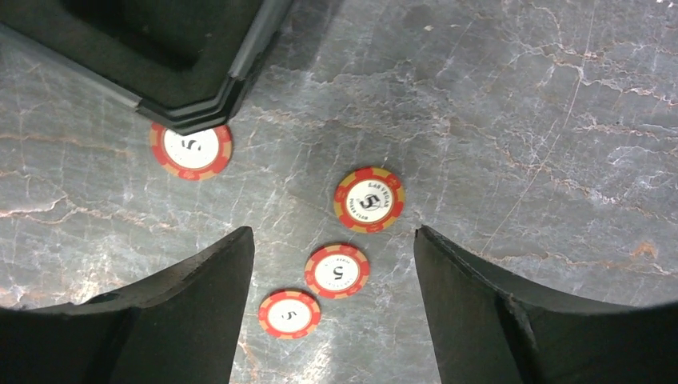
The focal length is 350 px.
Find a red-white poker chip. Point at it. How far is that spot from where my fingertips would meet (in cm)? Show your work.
Where the fingertips would meet: at (333, 232), depth ≈ 15.0 cm
Red-white poker chip: at (193, 155), depth ≈ 17.6 cm
Forward = object depth - fingertip depth = 17.6 - 15.0 = 2.6 cm
Right of the fingertips ≈ -7.2 cm
Down from the fingertips ≈ -3.6 cm
Distance = √(forward² + right² + down²) = √(2.6² + (-7.2)² + (-3.6)²) = 8.5 cm
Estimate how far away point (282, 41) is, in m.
0.161
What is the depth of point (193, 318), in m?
0.087
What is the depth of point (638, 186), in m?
0.209
